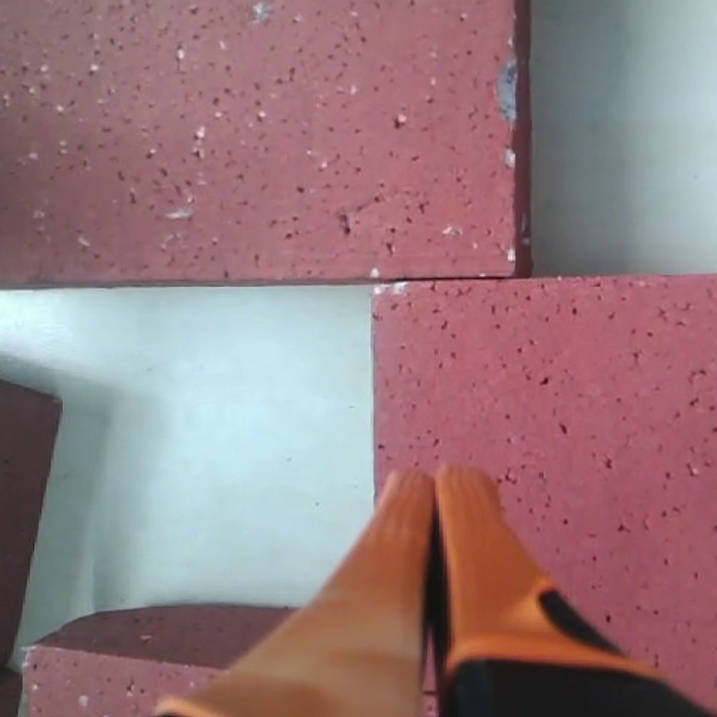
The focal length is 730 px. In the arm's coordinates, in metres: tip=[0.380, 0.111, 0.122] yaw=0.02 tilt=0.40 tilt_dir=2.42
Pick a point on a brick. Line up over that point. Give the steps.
Brick: pixel (701, 444)
Going straight down, the gripper lands at: (529, 416)
Offset right in the image ~ 0.045 m
Offset up in the image ~ -0.004 m
Image right, in the arm's axes = (cos(yaw), sin(yaw)) = (cos(0.02), sin(0.02)) = (1.000, 0.020)
Image up, in the arm's axes = (-sin(yaw), cos(yaw)) = (-0.020, 1.000)
Move = offset right * image right + offset up * image up = 0.045 * (1.000, 0.020) + (-0.004) * (-0.020, 1.000) = (0.045, -0.003) m
Target = tip + move = (0.380, 0.111) + (0.045, -0.003) = (0.425, 0.108) m
Length of the move = sqrt(0.045**2 + (-0.003)**2) = 0.045 m
Already lined up (within 0.02 m)? 0.045 >= 0.02, so no
